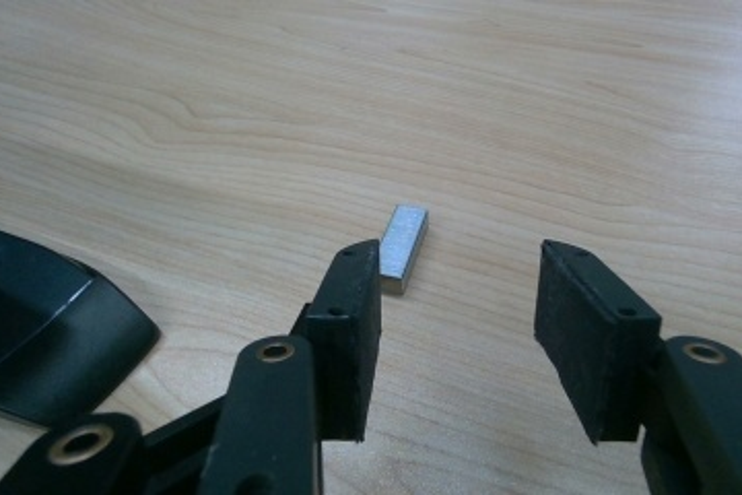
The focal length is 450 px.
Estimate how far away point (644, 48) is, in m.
0.28
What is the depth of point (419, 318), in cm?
15.3
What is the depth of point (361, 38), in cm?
29.5
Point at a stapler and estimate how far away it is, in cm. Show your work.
Location: (48, 331)
Opposite edges: (18, 418), (80, 263)
Size in pixels = √((80 − 18)² + (418 − 263)²) = 167 px
Actual size ≈ 5.1 cm
Depth = focal length × actual size ÷ size in pixels = 450 × 5.1 ÷ 167 = 13.7 cm
